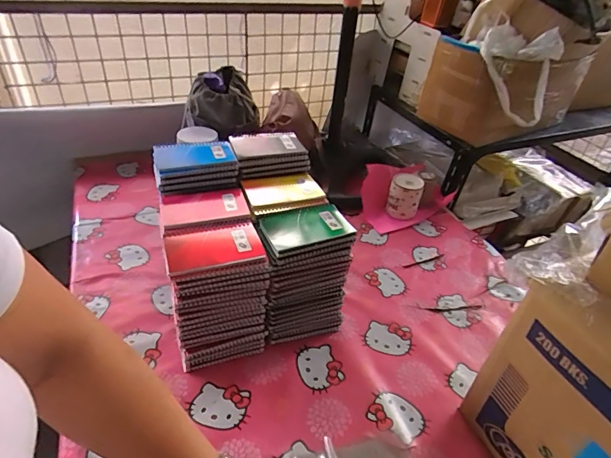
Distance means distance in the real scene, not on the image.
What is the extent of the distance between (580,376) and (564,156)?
4.837 feet

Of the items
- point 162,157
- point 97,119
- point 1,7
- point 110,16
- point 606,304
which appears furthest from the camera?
point 97,119

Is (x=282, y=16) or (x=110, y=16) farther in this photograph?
(x=282, y=16)

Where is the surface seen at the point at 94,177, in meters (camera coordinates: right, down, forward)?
(-0.551, -0.133, 1.043)

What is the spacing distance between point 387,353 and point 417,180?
469mm

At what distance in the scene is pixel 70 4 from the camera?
903 millimetres

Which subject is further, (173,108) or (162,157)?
(173,108)

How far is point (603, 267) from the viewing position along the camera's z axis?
41.0 centimetres

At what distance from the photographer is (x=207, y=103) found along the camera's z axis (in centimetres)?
98.1

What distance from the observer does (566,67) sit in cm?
99.0

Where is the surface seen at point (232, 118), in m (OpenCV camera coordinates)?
(-0.183, -0.279, 1.003)

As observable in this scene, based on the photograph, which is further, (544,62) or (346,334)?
(544,62)

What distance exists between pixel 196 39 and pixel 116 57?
20.7cm

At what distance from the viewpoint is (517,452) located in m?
0.528

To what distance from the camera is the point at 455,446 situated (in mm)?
591

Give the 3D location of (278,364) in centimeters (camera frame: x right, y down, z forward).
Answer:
(-4.6, 22.9, 67.3)

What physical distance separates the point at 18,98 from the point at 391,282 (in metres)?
1.008

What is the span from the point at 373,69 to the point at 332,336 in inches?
36.43

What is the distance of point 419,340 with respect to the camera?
2.409ft

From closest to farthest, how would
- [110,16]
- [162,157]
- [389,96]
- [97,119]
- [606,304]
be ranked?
[606,304], [162,157], [110,16], [97,119], [389,96]

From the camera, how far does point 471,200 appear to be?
124.5cm

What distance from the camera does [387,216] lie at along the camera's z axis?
3.334 feet

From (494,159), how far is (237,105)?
911mm
